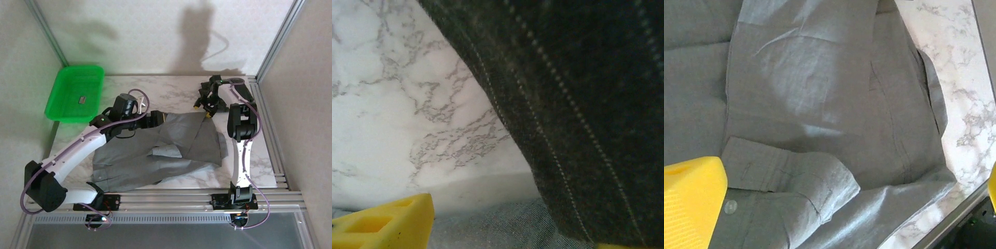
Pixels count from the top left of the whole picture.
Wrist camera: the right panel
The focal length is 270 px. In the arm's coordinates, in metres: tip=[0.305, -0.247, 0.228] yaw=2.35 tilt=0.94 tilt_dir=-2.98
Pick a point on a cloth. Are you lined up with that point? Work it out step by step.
Cloth: at (807, 63)
Going straight down, the gripper lands at: (721, 151)
Gap right in the picture ~ 0.086 m
Gap up in the picture ~ 0.107 m
Picture right, in the arm's axes = (cos(yaw), sin(yaw)) = (cos(2.35), sin(2.35)) = (-0.703, 0.711)
Picture up, in the arm's axes = (-sin(yaw), cos(yaw)) = (-0.711, -0.703)
Move = gap right * picture right + gap up * picture up = 0.086 * (-0.703, 0.711) + 0.107 * (-0.711, -0.703) = (-0.137, -0.014) m
Target = tip + move = (0.305, -0.247) + (-0.137, -0.014) = (0.168, -0.261) m
Length of the move = sqrt((-0.137)**2 + (-0.014)**2) = 0.138 m
Lined up (within 0.02 m)? 0.138 >= 0.02, so no
